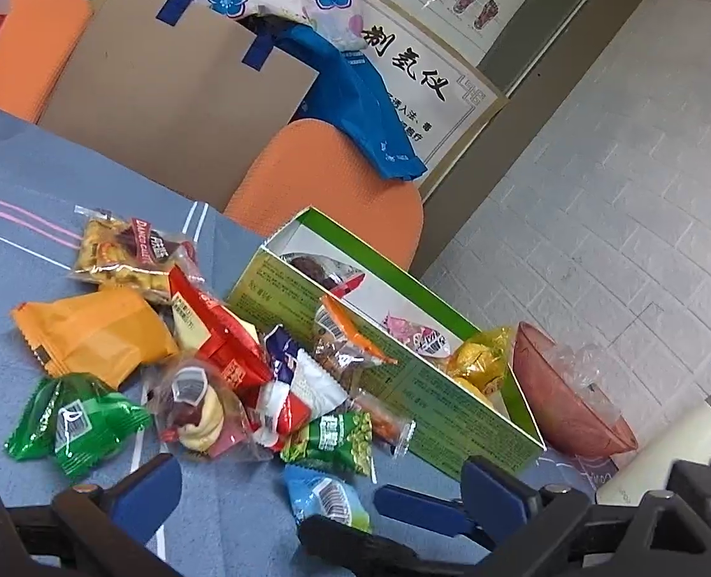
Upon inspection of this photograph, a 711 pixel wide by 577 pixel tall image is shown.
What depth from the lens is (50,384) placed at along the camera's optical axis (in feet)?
0.524

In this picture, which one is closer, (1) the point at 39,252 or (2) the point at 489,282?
(1) the point at 39,252

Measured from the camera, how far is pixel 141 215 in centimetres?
39.0

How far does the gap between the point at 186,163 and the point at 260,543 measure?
28.58 inches

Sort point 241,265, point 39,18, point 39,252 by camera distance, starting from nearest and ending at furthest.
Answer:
point 39,252
point 241,265
point 39,18

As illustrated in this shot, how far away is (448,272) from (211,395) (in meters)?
1.061

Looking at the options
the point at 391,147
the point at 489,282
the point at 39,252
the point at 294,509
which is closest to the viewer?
the point at 294,509

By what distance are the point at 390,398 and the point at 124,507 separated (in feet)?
0.858

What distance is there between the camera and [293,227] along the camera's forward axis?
454mm

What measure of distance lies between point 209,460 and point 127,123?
689 mm

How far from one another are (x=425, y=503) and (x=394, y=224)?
0.676m

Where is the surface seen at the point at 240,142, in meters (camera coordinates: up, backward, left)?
(0.266, -0.809, 0.202)

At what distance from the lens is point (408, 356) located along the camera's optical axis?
32.6 cm

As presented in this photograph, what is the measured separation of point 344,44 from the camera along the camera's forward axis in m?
0.852

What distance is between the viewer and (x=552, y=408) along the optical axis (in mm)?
552

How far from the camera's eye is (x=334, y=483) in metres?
0.226

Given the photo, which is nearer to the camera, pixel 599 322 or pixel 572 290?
pixel 599 322

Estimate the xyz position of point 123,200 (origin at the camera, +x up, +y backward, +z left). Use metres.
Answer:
(0.086, -0.391, 0.209)

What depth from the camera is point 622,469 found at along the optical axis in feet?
1.758

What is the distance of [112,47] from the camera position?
64.0 cm

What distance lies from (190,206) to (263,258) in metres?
0.212

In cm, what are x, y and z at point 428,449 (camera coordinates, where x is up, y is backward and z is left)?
(-12.3, -34.9, -5.8)

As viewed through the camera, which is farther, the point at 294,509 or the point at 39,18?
the point at 39,18
